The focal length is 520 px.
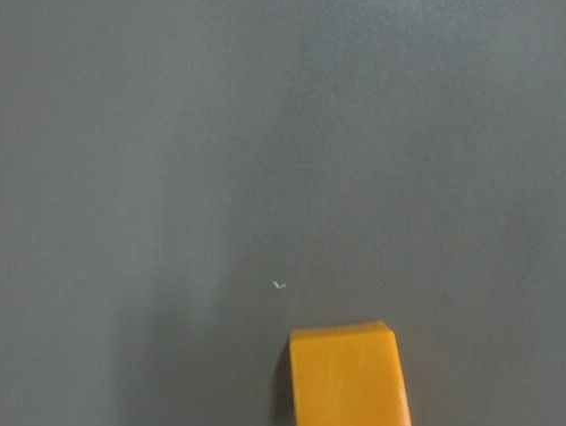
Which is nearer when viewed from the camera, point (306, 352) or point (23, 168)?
point (306, 352)

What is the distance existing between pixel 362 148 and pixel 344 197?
0.057 feet

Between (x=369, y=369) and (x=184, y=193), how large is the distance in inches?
3.22

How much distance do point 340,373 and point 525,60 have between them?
0.12 m

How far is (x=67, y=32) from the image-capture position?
18.0 cm

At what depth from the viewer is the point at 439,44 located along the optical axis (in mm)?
177

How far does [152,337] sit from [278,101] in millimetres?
89

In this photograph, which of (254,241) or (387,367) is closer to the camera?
(387,367)

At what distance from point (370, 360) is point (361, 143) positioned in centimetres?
7.1

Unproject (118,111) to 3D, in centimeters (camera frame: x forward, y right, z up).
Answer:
(17.8, -5.4, 3.3)

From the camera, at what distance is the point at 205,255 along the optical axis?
17.5 cm

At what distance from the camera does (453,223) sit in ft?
0.57

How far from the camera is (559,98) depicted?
0.18 meters

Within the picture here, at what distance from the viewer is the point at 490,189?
17.4cm

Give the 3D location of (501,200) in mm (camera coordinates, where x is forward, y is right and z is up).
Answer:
(174, 74, 4)

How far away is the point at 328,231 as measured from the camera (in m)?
0.17

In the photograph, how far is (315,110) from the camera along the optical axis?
6.96 inches

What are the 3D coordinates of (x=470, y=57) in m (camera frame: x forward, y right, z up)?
(0.177, 0.063, 0.053)

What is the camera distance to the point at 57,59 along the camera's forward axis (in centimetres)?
17.9

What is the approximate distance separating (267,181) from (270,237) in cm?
1.9
